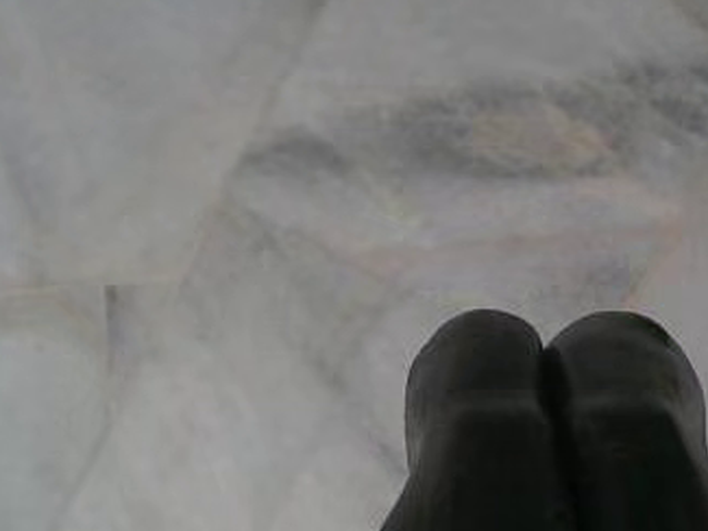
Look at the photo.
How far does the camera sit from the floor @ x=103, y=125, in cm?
approximately 76.1 centimeters
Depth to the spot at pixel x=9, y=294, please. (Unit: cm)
approximately 77.0 centimeters
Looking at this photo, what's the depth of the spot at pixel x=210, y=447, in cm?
approximately 70.8 centimeters
